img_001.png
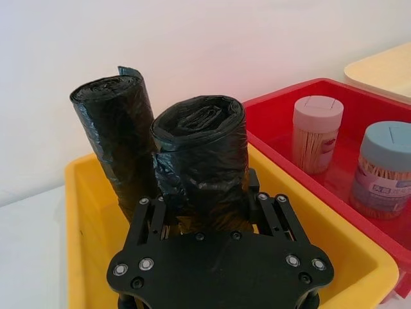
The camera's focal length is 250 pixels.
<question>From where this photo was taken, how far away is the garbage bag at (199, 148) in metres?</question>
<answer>0.124</answer>
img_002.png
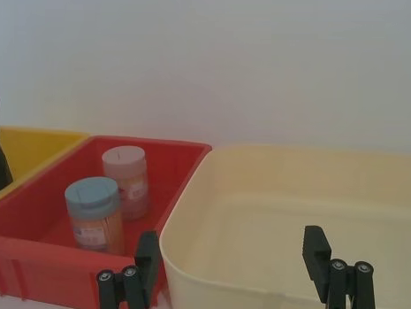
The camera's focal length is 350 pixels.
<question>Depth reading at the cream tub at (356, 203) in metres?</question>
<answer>0.432</answer>
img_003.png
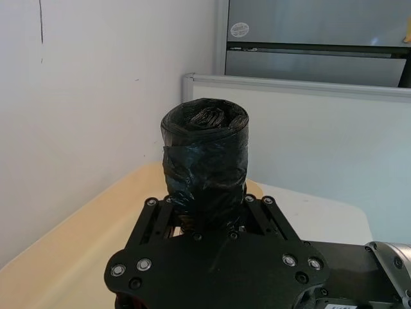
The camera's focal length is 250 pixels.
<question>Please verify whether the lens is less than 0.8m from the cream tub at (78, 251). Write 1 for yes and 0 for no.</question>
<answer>1</answer>
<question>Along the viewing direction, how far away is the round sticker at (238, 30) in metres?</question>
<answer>1.014</answer>
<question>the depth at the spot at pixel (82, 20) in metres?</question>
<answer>0.359</answer>
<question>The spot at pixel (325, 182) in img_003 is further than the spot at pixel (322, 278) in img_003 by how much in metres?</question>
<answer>0.644</answer>
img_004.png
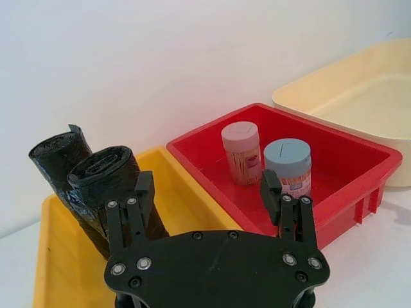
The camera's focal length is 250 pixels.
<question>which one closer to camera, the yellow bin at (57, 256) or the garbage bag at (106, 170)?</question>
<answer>garbage bag</answer>
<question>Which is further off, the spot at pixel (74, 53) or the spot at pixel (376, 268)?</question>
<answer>spot at pixel (74, 53)</answer>
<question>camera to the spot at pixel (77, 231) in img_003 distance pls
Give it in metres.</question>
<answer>0.400</answer>
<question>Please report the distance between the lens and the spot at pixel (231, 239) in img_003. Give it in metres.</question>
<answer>0.122</answer>
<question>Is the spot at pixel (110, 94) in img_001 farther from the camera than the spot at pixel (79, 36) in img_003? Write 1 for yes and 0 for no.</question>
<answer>0</answer>
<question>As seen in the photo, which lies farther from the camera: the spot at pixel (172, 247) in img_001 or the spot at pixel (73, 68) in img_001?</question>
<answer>spot at pixel (73, 68) in img_001</answer>
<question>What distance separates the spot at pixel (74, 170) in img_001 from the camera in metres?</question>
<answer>0.299</answer>
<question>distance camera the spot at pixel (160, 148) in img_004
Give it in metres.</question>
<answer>0.398</answer>
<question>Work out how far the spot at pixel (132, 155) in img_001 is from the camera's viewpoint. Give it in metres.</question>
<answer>0.189</answer>
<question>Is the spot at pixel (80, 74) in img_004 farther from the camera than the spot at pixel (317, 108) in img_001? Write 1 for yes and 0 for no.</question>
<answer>1</answer>
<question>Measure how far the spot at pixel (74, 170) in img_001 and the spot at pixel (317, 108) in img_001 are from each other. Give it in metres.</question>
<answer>0.295</answer>
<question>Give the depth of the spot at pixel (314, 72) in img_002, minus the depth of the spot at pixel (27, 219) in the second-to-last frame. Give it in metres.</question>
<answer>0.075</answer>
